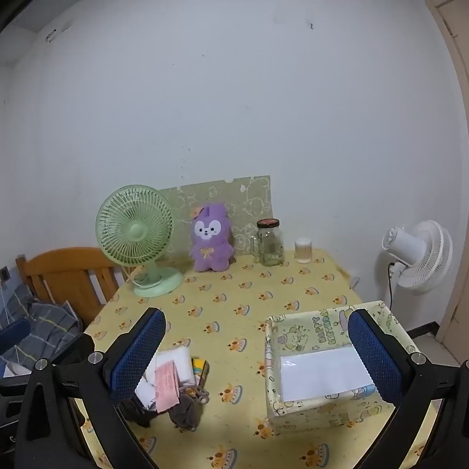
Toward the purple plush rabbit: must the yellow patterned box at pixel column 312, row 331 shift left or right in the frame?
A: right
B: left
B

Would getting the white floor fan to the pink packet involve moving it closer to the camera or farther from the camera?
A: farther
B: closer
B

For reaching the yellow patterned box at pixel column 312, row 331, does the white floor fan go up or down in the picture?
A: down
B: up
A

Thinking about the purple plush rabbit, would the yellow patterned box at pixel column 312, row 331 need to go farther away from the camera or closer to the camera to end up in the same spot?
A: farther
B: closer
A

